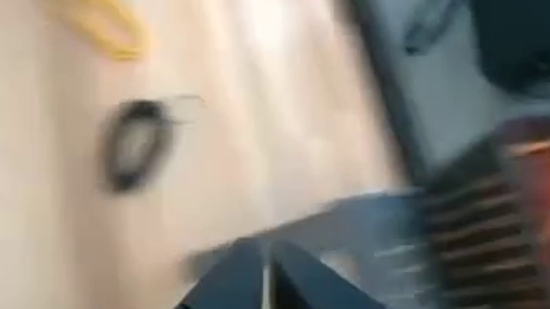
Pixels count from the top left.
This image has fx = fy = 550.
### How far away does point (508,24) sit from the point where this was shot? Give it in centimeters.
About 232.8 cm

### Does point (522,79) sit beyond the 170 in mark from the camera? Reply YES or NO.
NO

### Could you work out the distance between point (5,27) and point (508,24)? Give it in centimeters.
About 236.5 cm

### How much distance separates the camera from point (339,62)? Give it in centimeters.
About 44.8 cm

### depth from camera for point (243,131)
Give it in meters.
About 0.363 m

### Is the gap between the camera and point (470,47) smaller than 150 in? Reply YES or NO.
YES

